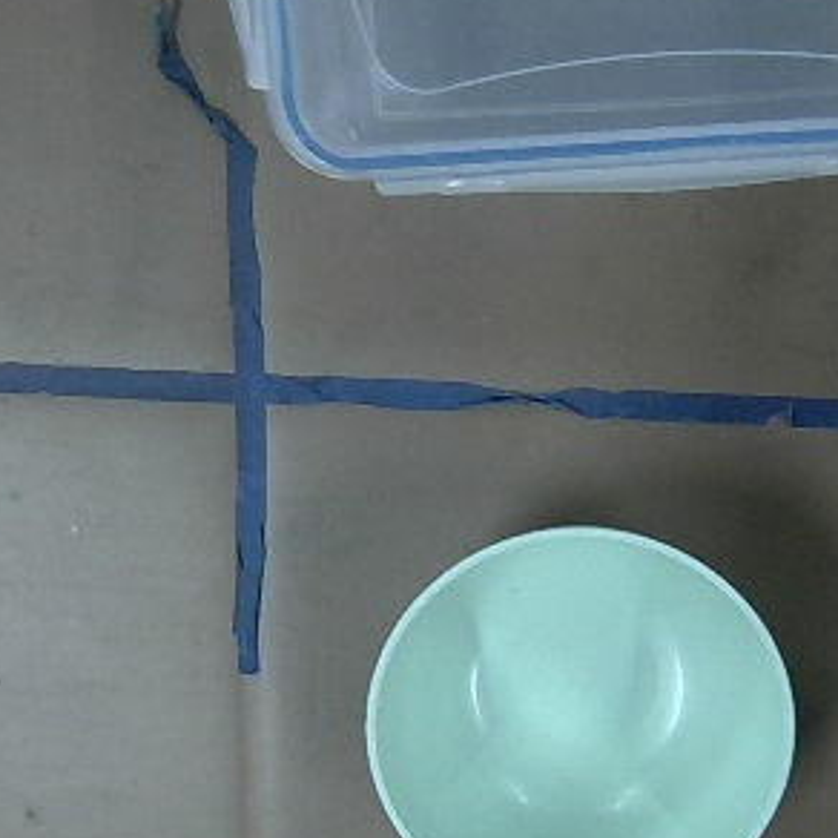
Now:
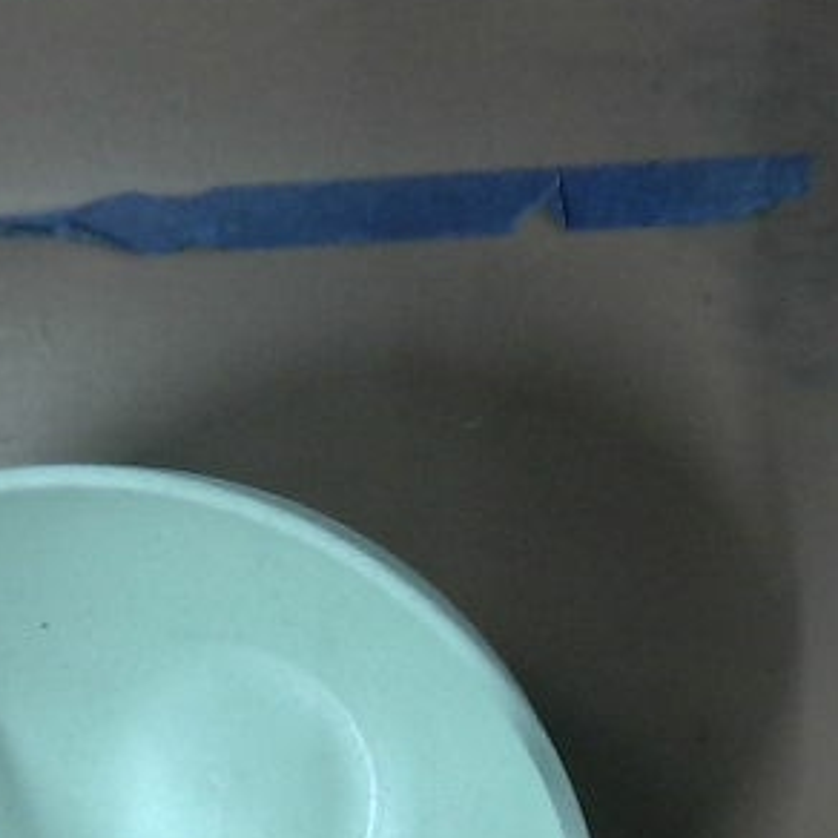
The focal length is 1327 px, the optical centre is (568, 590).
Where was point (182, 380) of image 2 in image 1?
[597, 477]
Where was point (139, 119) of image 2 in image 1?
[599, 356]
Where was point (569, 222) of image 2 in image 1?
[794, 422]
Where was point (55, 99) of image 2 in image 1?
[560, 342]
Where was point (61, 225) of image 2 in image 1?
[552, 400]
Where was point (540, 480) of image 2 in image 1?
[763, 541]
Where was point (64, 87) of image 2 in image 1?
[566, 338]
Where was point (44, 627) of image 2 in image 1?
[513, 590]
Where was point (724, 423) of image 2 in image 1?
out of view
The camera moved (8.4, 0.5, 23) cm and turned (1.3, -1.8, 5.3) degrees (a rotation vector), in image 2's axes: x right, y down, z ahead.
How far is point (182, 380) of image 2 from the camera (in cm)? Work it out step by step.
In image 1: (597, 477)
Lens distortion: small
Without the rotation = (597, 477) rotated by (-1.3, 1.8, -5.3) degrees = (629, 503)
Parallax in x = 629 − 182 = 447 px
Pixels from centre = 629 − 568 = 61 px
Depth = (focal length × move right − pixels from centre × move ahead) ÷ parallax = (1327 × 8.4 − 61 × 23) ÷ 447 = (11146.8 − 1403) ÷ 447 = 9743.8 ÷ 447 = 21.8 cm
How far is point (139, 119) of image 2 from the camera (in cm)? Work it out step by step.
In image 1: (599, 356)
Lens distortion: small
Without the rotation = (599, 356) rotated by (-1.3, 1.8, -5.3) degrees = (620, 383)
Parallax in x = 620 − 139 = 481 px
Pixels from centre = 620 − 568 = 52 px
Depth = (focal length × move right − pixels from centre × move ahead) ÷ parallax = (1327 × 8.4 − 52 × 23) ÷ 481 = (11146.8 − 1196) ÷ 481 = 9950.8 ÷ 481 = 20.7 cm
